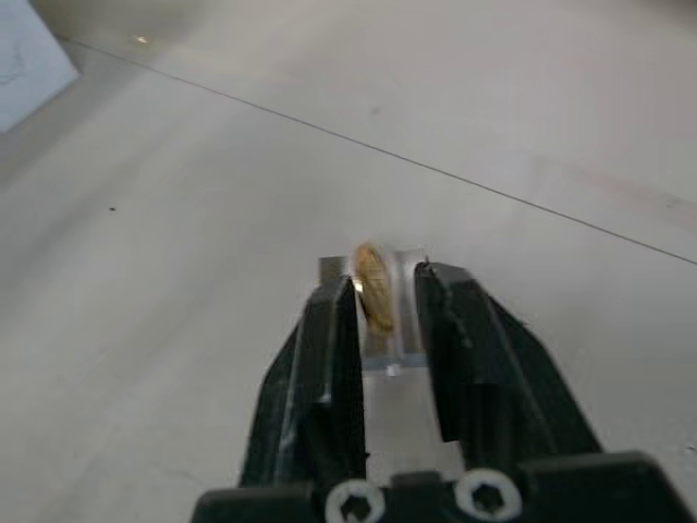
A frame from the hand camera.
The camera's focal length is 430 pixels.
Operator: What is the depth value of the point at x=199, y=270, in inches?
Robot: Around 5.1 inches.
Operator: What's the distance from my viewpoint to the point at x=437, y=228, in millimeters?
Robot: Its depth is about 134 millimeters.
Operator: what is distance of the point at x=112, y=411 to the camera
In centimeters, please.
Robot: That's 10.9 centimeters.
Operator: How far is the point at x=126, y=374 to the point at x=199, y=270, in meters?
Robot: approx 0.034 meters
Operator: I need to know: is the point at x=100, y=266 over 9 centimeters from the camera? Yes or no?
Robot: yes
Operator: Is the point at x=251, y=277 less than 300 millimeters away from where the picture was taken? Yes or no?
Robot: yes
